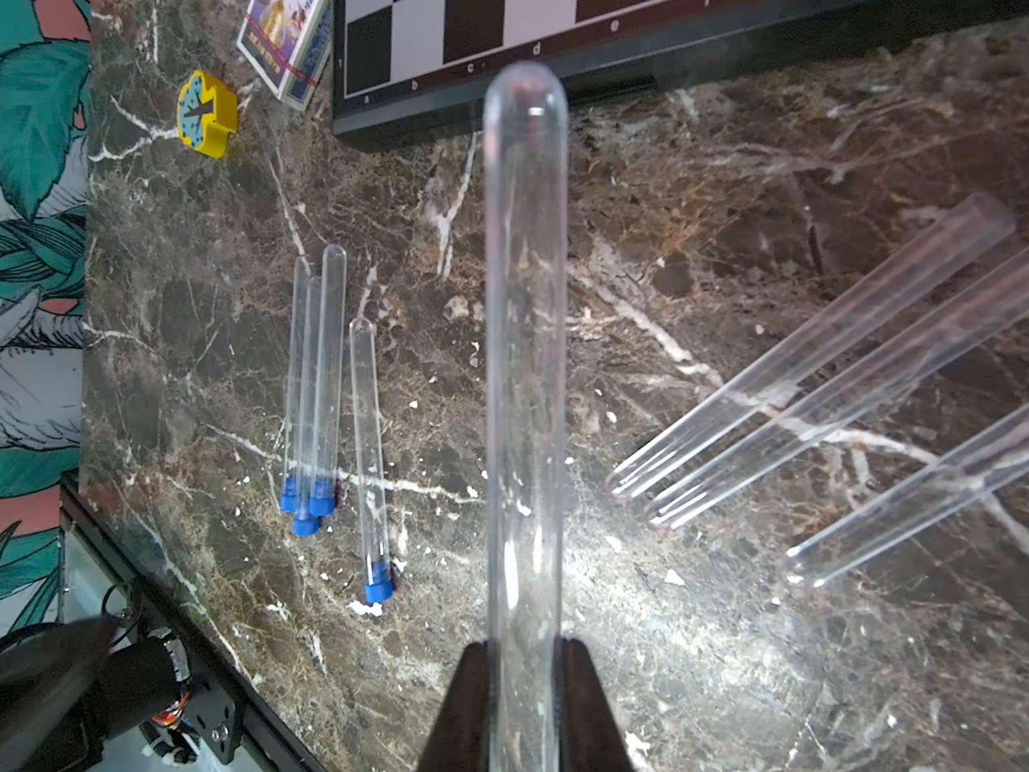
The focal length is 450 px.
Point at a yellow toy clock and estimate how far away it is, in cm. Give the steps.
Location: (206, 101)
Edges: (190, 146), (222, 84)
Apparent size = sqrt((222 - 190)^2 + (146 - 84)^2) = 70 px
Physical size ≈ 4.9 cm
Distance from the camera = focal length * physical size / apparent size = 450 * 4.9 / 70 = 31.5 cm
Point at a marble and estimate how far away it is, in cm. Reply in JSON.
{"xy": [968, 674], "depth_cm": 14.9}
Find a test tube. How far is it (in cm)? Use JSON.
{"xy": [976, 222], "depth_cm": 14.0}
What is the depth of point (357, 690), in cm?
30.5
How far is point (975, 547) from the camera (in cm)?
14.6
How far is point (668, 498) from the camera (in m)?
0.193
